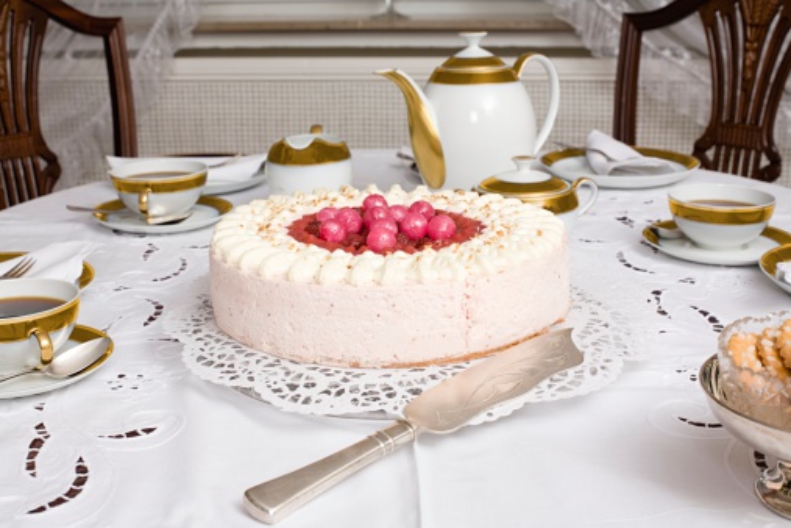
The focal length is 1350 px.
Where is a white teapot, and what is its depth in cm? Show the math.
Position in the image: (473, 116)
Edges: (412, 149), (556, 71)
Size in pixels = √((556 - 412)² + (149 - 71)²) = 164 px
Actual size ≈ 16.9 cm
Depth = focal length · actual size / size in pixels = 1350 · 16.9 / 164 = 139.1 cm
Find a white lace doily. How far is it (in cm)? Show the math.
Position in the image: (375, 383)
Edges: (184, 361), (621, 364)
Size in pixels = √((621 - 184)² + (364 - 361)²) = 437 px
Actual size ≈ 33.2 cm
Depth = focal length · actual size / size in pixels = 1350 · 33.2 / 437 = 102.6 cm
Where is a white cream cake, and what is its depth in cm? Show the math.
Position in the image: (389, 283)
Edges: (211, 286), (567, 277)
Size in pixels = √((567 - 211)² + (286 - 277)²) = 356 px
Actual size ≈ 27.8 cm
Depth = focal length · actual size / size in pixels = 1350 · 27.8 / 356 = 105.4 cm
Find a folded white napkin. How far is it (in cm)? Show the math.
Position in the image: (217, 172)
Edges: (108, 161), (259, 167)
Size in pixels = √((259 - 108)² + (167 - 161)²) = 151 px
Actual size ≈ 17.1 cm
Depth = focal length · actual size / size in pixels = 1350 · 17.1 / 151 = 152.9 cm
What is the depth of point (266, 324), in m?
1.06
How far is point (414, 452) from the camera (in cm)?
94.3
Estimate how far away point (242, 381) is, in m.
1.01
